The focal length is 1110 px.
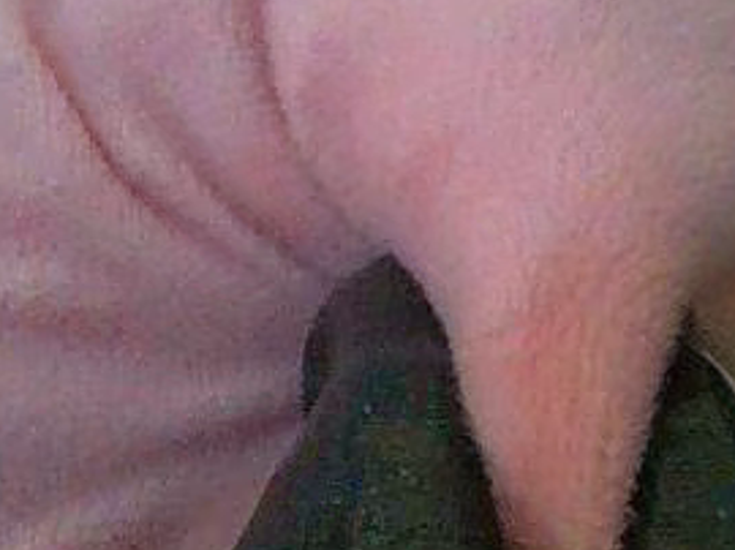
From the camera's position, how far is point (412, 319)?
0.246 ft

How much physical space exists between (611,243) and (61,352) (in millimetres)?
56

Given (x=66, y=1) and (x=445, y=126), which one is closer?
(x=445, y=126)

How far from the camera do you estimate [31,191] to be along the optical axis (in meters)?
0.11

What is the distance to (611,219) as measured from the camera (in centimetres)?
7.0

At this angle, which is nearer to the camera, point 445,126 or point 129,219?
point 445,126

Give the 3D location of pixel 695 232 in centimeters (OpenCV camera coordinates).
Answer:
(2.2, -0.3, 7.2)

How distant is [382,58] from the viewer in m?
0.09

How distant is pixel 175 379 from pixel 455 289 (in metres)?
0.04

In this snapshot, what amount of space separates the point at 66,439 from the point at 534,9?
55 mm

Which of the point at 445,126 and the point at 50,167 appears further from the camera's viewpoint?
the point at 50,167

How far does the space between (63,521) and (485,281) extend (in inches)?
1.84

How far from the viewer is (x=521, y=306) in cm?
6.9

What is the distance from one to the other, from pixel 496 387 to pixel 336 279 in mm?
37

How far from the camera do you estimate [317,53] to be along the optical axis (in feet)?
0.32

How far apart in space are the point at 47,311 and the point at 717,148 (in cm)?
6.2

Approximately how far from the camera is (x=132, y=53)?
0.11 m

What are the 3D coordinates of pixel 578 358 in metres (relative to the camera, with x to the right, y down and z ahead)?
(0.013, 0.005, 0.067)

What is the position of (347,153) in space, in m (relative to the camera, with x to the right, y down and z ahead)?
(-0.002, -0.010, 0.093)

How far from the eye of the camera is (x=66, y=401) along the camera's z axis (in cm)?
10.1

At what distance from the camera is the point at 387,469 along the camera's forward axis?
6.4 cm
